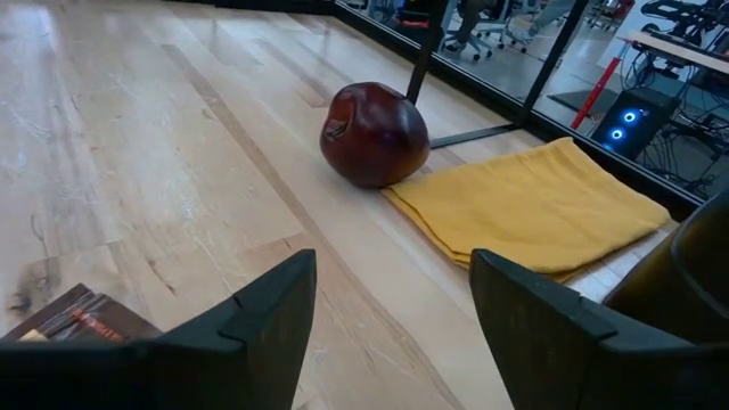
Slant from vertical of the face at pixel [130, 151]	90°
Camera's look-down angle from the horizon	38°
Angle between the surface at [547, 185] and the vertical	88°
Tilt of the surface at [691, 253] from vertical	3°
